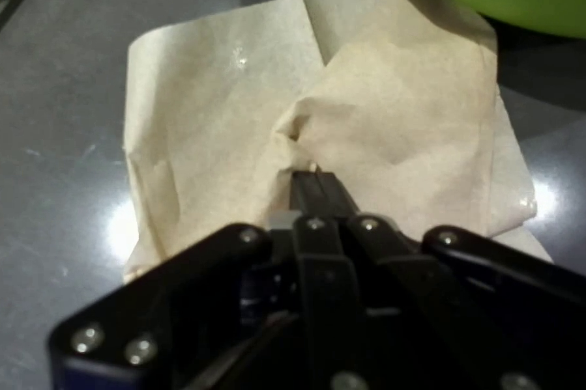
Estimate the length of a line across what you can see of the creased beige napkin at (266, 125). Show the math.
Actual span ≈ 14.7 cm
Opposite edges: (123, 133), (507, 113)
Apparent span = √((507 - 123)² + (133 - 113)²) = 385 px
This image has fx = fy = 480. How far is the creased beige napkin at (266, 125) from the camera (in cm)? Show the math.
Depth = focal length × actual span / apparent span = 480 × 14.7 / 385 = 18.3 cm
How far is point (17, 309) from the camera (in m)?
0.185
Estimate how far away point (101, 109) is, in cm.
20.2
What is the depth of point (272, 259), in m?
0.122
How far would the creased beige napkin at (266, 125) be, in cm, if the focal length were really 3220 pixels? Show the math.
Depth = focal length × actual span / apparent span = 3220 × 14.7 / 385 = 122.9 cm
